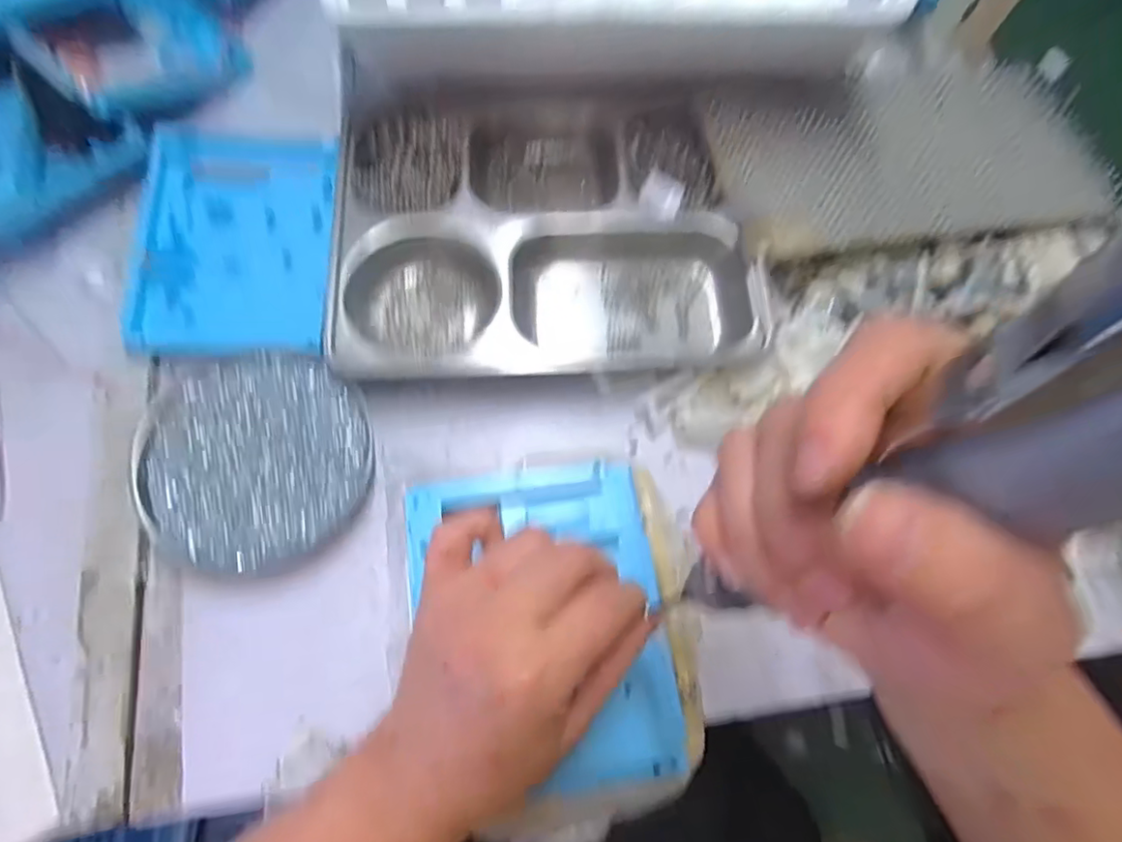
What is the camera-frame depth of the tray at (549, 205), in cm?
42.8
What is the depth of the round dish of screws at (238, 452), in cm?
38.1
